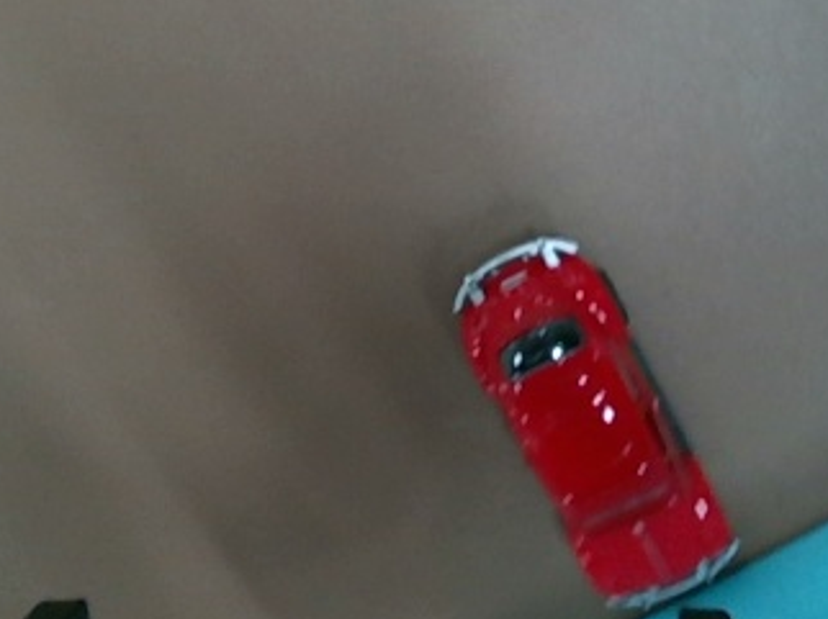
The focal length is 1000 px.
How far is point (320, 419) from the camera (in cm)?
30.9
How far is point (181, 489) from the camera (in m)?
0.317
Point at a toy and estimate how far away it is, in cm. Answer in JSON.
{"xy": [551, 350], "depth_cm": 27.4}
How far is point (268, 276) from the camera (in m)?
0.301
